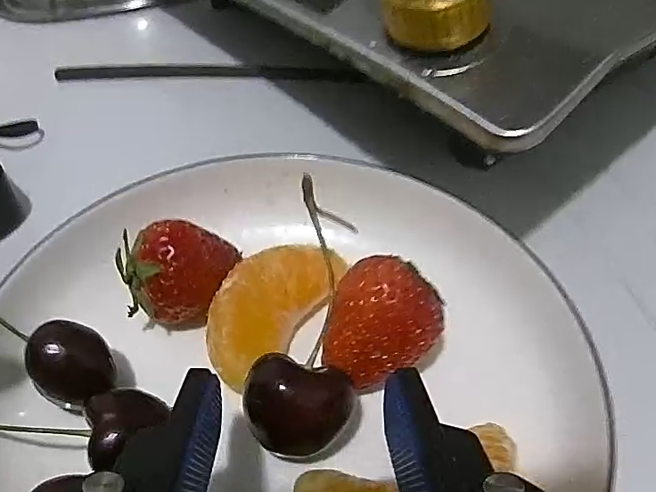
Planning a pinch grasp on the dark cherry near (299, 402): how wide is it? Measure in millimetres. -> Around 28 mm, I'd say.
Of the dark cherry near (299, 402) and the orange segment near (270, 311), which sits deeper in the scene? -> That would be the orange segment.
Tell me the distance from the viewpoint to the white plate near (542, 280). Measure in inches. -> Roughly 5.9 in from the viewpoint.
